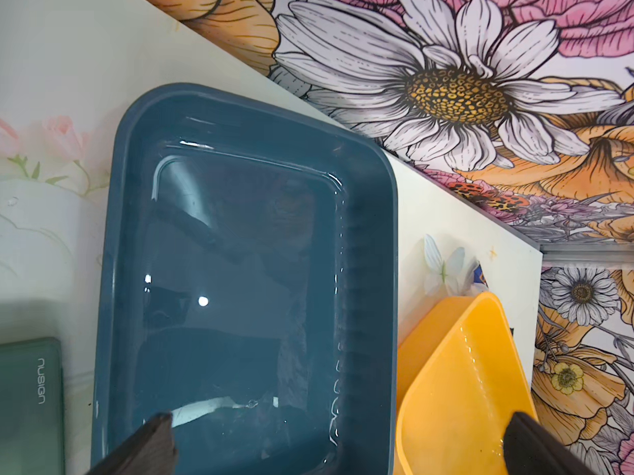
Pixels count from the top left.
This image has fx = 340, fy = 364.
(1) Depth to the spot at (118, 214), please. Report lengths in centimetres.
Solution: I'd say 21.6 centimetres.
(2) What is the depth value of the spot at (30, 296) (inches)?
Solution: About 9.9 inches.
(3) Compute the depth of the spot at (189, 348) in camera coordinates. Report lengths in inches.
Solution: That's 12.0 inches.
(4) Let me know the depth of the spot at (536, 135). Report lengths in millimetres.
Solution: Depth: 353 millimetres.
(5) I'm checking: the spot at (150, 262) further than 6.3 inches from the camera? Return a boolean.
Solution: true
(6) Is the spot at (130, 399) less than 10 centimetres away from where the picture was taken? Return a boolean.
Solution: false
